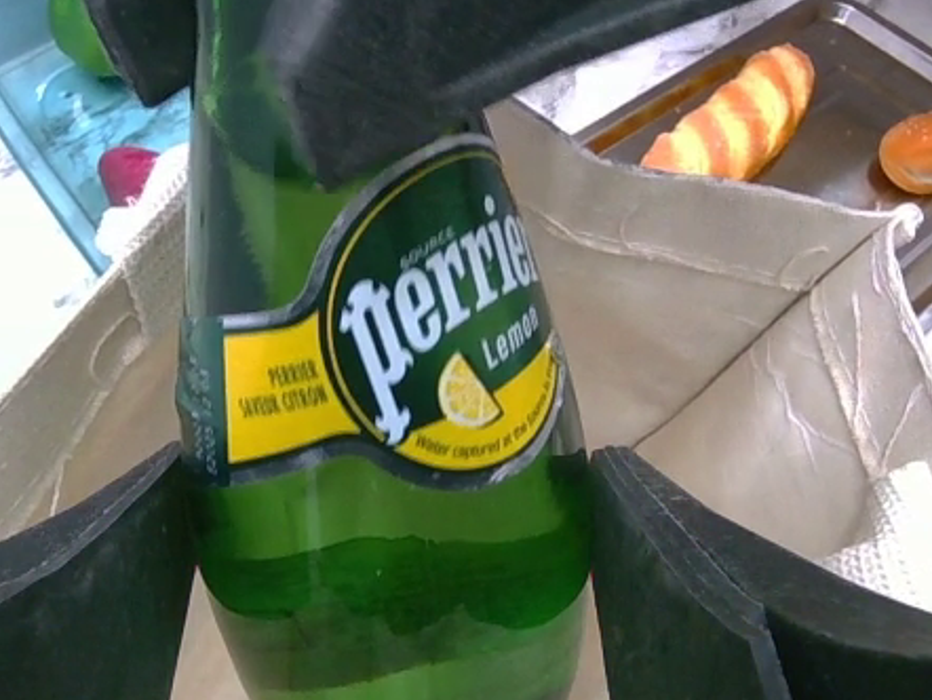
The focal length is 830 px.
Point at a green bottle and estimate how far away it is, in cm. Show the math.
Position in the image: (384, 448)
Edge pixels: (183, 359), (546, 309)
Size in the image = sqrt((546 - 183)^2 + (359 - 309)^2) = 366 px
Physical size: about 5.0 cm
Depth = focal length * physical size / size in the image = 830 * 5.0 / 366 = 11.3 cm
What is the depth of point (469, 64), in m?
0.08
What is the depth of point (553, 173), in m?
0.20
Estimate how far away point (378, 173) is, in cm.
9.6
